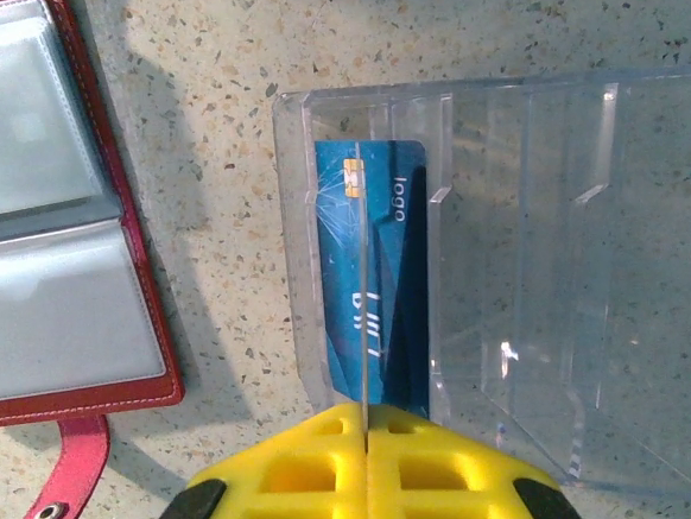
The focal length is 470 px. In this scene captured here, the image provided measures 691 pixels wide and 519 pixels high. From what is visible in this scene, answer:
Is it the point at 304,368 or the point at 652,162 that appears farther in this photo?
the point at 304,368

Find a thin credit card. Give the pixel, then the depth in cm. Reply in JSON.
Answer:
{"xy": [365, 274], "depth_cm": 13.3}

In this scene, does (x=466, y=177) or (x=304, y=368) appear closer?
(x=466, y=177)

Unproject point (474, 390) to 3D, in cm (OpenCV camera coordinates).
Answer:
(5.0, 5.1, 17.8)

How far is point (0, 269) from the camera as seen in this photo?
0.172m

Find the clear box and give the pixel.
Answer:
(549, 264)

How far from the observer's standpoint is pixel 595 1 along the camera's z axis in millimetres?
137

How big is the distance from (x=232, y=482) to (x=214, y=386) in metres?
0.133

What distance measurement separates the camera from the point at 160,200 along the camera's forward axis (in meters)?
0.168

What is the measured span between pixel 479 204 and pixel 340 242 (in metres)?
0.053

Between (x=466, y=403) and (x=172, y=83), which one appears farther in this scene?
(x=466, y=403)

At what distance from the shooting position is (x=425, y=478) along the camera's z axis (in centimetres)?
7.1

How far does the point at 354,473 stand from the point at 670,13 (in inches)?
6.26

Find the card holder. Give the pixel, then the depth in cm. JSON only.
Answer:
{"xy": [50, 288], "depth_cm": 17.3}

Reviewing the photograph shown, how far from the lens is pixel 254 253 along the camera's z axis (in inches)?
6.70

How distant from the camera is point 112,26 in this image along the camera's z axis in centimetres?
15.2

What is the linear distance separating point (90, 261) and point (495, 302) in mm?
147

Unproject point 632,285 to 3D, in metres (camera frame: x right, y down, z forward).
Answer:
(0.102, 0.009, 0.161)

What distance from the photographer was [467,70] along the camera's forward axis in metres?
0.146

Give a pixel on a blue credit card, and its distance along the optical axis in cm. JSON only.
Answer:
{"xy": [394, 288], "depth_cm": 12.8}

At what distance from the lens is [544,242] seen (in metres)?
0.159
